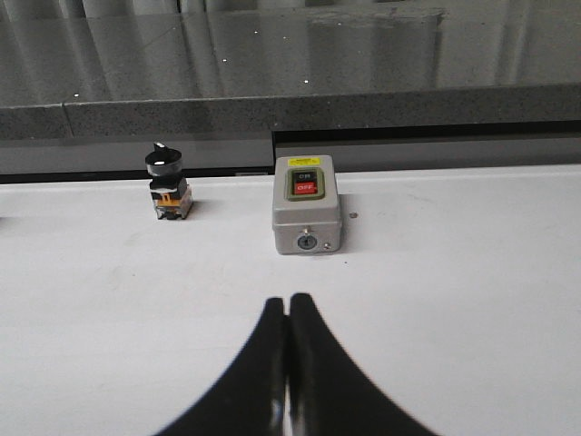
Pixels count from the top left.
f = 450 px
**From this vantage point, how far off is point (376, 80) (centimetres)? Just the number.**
49.5

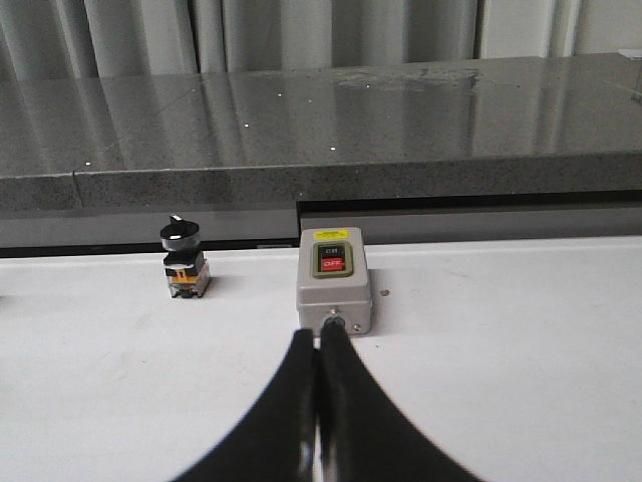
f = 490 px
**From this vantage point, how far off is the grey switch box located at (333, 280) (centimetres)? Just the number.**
38.4

